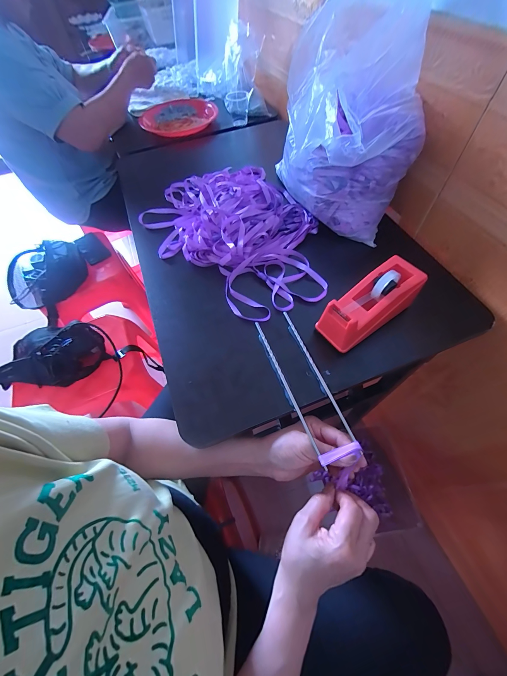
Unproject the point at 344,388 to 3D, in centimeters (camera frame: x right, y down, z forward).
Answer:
(12.4, 6.8, 36.7)

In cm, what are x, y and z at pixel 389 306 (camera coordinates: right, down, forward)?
(18.5, -4.2, 36.8)

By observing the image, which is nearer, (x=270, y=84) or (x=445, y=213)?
(x=445, y=213)

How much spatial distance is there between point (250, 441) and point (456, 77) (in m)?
0.59

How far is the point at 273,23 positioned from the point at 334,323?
100.8 centimetres

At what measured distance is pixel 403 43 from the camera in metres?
0.38

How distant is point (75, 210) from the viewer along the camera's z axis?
1036mm

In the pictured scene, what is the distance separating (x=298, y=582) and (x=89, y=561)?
207 millimetres

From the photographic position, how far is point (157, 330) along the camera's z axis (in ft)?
1.40

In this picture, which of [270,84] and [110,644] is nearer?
[110,644]

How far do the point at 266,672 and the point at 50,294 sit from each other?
3.266 feet

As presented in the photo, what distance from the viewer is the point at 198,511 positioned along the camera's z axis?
0.43 metres

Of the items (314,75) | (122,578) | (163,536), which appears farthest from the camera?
(314,75)

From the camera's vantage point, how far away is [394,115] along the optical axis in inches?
15.48

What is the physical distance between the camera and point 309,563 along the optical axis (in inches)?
10.91

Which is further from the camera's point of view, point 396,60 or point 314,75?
point 314,75

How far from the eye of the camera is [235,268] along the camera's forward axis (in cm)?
48.4

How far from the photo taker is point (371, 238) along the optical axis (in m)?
0.52

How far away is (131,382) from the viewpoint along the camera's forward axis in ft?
2.36

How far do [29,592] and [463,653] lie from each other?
51.74 inches

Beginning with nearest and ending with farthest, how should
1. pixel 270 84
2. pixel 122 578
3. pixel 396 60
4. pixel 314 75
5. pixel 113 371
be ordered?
pixel 122 578, pixel 396 60, pixel 314 75, pixel 113 371, pixel 270 84

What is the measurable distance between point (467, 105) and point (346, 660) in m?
0.82

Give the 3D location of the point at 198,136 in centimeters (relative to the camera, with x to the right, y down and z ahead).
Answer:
(-16.6, -61.1, 81.9)
